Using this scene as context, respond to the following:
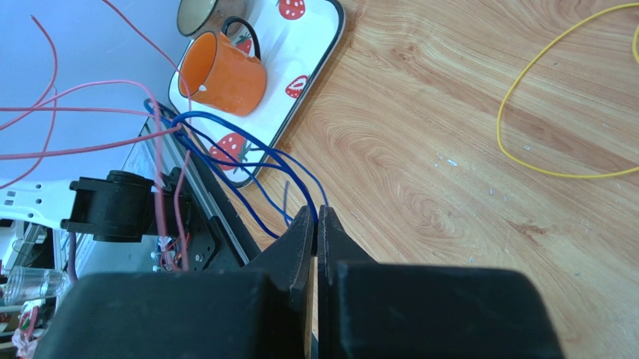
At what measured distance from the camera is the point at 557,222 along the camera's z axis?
215mm

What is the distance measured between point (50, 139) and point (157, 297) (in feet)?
2.56

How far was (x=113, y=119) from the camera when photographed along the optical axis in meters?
0.66

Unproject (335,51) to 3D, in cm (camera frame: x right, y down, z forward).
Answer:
(2.4, -15.0, 38.0)

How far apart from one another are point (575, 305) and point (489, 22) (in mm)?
225

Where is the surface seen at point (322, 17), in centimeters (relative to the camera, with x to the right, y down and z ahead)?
(0.9, -19.9, 39.6)

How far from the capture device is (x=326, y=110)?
0.37m

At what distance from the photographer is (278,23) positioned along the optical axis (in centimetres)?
45.8

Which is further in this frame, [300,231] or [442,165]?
[442,165]

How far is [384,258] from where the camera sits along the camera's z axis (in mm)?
289

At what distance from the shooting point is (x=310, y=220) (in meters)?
0.13

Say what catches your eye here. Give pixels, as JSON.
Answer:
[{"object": "blue cable", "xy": [306, 193]}]

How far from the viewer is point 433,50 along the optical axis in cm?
29.9

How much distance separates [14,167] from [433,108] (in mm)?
752

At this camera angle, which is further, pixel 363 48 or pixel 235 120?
pixel 235 120

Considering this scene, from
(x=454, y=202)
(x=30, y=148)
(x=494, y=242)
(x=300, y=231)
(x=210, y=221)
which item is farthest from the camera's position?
(x=30, y=148)

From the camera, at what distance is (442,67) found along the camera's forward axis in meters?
0.29

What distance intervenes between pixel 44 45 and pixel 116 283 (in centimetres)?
70.4
